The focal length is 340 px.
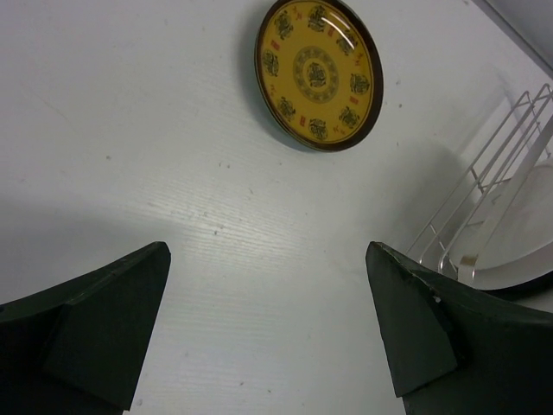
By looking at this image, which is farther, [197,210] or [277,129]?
[277,129]

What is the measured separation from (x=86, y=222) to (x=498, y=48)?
58.7 cm

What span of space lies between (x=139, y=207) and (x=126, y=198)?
0.011m

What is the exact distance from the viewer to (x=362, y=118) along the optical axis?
345 millimetres

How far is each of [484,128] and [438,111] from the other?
104mm

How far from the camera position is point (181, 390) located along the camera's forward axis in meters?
0.267

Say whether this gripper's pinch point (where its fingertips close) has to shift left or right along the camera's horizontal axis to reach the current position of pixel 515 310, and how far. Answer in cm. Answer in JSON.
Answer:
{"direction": "right", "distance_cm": 5.7}

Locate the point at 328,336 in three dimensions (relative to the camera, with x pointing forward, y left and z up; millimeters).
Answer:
(338, -50, -125)

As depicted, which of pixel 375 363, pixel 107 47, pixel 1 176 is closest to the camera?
pixel 1 176

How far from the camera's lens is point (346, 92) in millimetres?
339

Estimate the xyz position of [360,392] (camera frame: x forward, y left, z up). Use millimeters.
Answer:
(360, -88, -193)

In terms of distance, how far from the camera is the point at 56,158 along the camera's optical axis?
0.227 m

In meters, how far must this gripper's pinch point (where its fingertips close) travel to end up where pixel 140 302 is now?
0.055

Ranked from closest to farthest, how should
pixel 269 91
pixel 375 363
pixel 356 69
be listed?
pixel 269 91, pixel 356 69, pixel 375 363

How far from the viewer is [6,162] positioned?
214mm

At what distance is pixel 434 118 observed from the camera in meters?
0.422

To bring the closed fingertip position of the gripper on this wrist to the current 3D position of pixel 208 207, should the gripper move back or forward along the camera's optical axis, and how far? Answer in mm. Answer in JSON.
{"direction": "forward", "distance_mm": 129}

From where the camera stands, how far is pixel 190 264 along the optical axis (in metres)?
0.271

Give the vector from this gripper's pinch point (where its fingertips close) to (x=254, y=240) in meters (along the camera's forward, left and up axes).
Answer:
(0.149, 0.016, -0.009)

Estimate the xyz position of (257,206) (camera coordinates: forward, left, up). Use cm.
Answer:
(30.1, 1.9, 0.5)

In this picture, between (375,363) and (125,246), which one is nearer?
(125,246)

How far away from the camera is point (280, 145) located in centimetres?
31.2

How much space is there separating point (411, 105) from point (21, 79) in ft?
1.238

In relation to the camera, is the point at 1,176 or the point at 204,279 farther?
the point at 204,279

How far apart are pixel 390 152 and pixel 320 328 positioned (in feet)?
0.683

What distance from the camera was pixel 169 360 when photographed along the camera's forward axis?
0.860 ft

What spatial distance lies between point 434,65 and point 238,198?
1.040 feet
